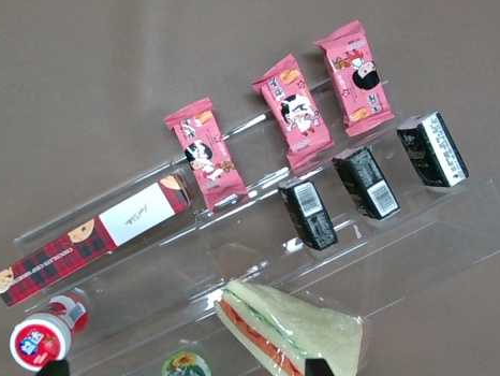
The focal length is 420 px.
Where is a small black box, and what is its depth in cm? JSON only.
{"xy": [356, 167], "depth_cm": 40.7}
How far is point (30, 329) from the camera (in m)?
0.398
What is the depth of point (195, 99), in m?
0.541
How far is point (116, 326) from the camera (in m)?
0.568
